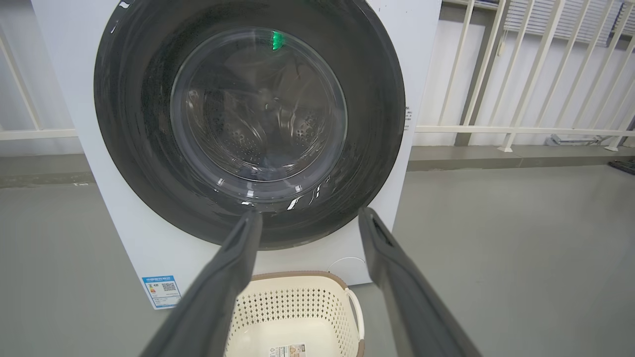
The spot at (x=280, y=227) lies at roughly 45 cm from the camera.
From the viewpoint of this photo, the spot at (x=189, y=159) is 42 cm away.
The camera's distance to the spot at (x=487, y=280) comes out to 67 cm.
